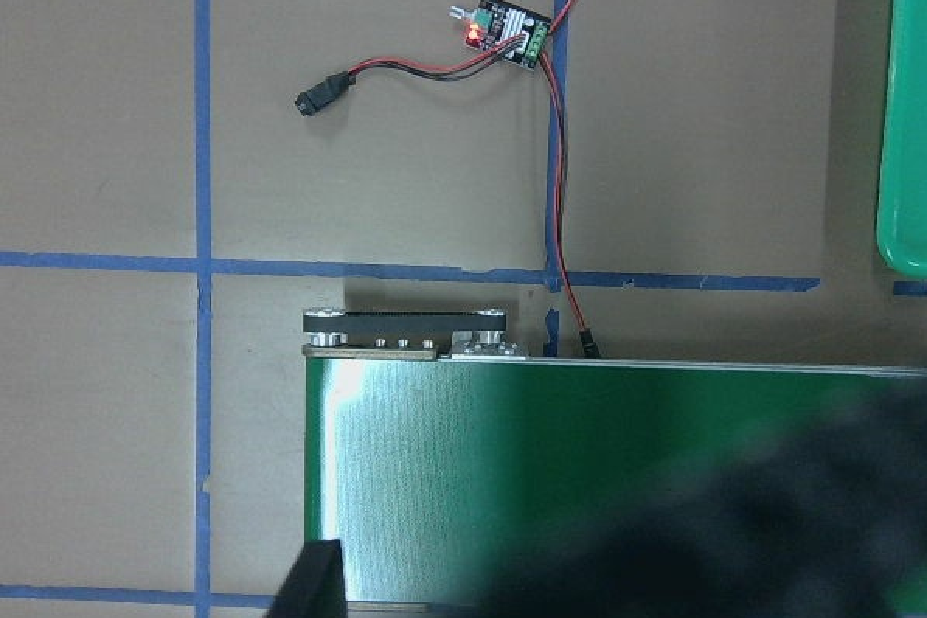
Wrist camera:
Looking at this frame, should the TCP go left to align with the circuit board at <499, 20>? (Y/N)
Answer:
Y.
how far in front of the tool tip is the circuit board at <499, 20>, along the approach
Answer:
Around 34.1 centimeters.
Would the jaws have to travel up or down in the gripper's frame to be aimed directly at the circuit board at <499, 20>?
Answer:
Up.
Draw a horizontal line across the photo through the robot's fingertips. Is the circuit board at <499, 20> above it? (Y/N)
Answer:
Y.
